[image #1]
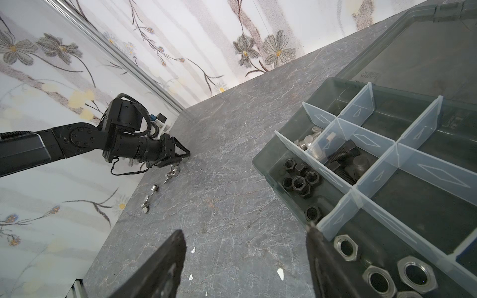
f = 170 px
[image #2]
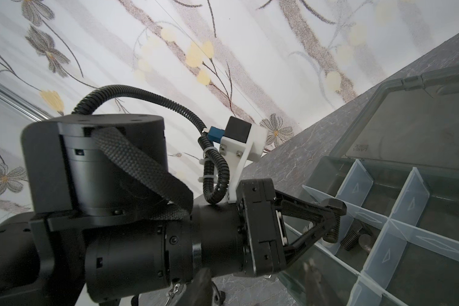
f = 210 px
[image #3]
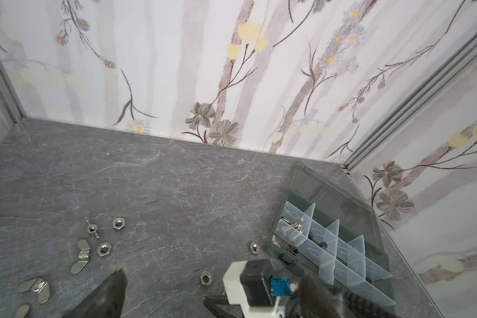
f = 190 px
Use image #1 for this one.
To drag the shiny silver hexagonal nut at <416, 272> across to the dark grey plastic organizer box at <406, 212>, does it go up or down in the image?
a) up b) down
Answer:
a
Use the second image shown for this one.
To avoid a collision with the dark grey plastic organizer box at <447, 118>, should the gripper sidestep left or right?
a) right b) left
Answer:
b
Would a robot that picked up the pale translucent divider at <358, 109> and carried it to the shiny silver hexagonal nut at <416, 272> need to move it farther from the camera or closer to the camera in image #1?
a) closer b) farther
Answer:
a
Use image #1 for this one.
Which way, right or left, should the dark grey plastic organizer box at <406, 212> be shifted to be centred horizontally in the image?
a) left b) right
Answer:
a
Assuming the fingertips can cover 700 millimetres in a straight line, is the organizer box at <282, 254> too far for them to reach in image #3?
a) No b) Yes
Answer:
a
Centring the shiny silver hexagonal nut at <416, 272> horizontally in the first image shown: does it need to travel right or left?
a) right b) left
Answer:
b
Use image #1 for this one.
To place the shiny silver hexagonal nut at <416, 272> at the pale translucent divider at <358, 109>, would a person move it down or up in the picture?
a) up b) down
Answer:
a
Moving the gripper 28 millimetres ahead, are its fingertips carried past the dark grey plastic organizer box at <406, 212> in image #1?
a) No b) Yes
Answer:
a
